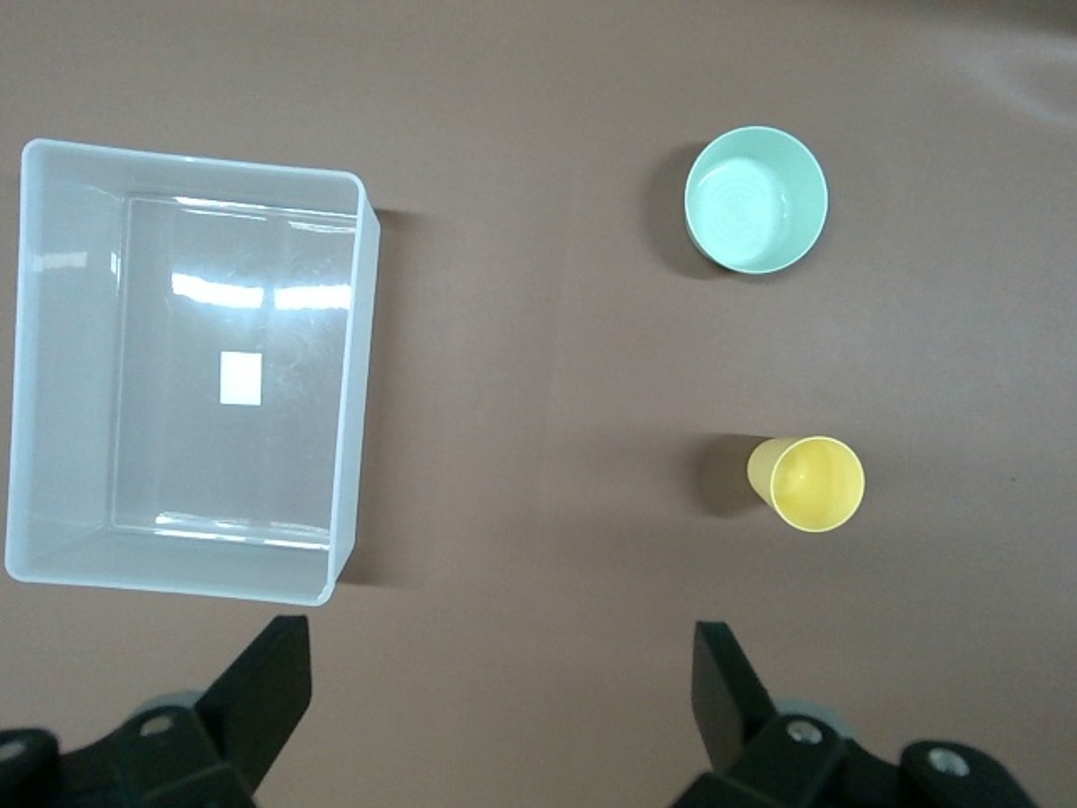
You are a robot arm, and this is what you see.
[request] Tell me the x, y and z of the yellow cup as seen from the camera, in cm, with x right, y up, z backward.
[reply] (23.7, -6.0, -57.9)
